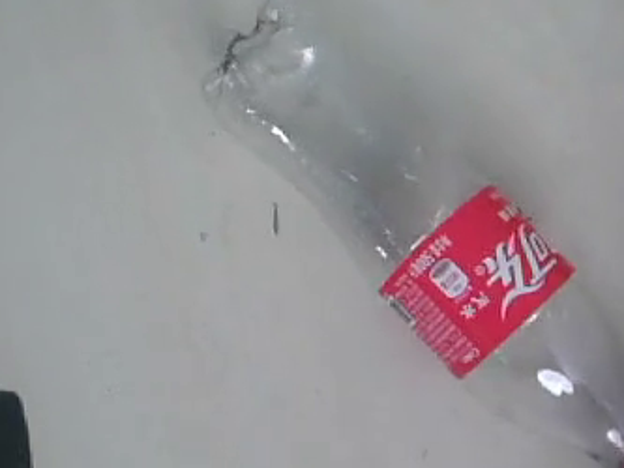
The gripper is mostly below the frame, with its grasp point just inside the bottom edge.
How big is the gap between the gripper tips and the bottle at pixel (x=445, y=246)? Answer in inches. 8.6
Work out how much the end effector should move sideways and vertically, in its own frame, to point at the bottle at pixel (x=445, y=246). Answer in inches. right 1.3, down 2.4
